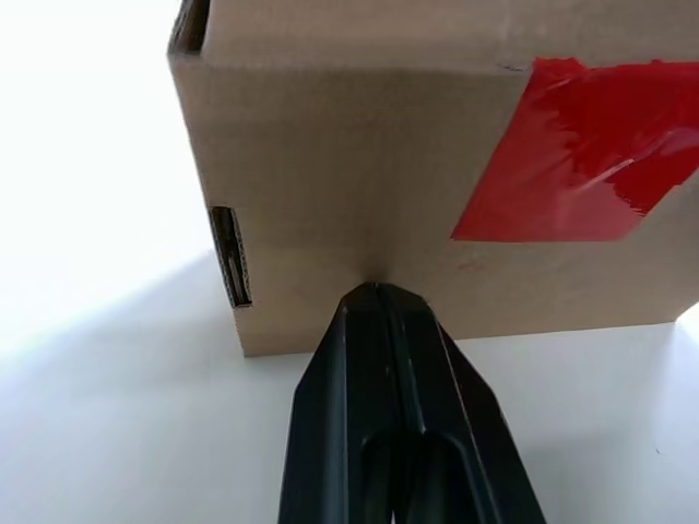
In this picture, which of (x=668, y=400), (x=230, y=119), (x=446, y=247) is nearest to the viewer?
(x=230, y=119)

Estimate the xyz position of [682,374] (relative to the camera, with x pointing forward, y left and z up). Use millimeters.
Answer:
(127, -100, -33)

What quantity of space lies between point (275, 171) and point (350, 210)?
15mm

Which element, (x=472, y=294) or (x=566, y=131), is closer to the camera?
(x=566, y=131)

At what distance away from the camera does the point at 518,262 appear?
9.1 centimetres

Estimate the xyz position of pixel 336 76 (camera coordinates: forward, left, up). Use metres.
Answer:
(0.056, 0.002, 0.024)

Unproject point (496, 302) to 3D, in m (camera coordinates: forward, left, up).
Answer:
(0.104, -0.036, -0.009)

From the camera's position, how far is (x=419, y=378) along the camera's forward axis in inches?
2.42

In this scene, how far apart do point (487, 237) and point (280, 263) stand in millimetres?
40

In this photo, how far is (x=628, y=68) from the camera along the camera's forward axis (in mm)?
61

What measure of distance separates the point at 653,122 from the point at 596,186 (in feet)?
0.042

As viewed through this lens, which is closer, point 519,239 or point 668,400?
point 519,239

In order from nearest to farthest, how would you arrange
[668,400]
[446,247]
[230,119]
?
[230,119]
[446,247]
[668,400]

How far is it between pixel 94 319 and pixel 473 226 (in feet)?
0.366

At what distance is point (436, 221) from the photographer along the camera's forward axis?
7.7 centimetres

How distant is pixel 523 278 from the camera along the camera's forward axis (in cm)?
9.6

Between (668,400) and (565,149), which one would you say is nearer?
(565,149)

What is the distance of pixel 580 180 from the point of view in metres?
0.074

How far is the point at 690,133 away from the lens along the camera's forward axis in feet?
0.226

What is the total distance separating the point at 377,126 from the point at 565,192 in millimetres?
38

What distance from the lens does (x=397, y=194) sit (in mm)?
71

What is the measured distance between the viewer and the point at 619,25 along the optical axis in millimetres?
62
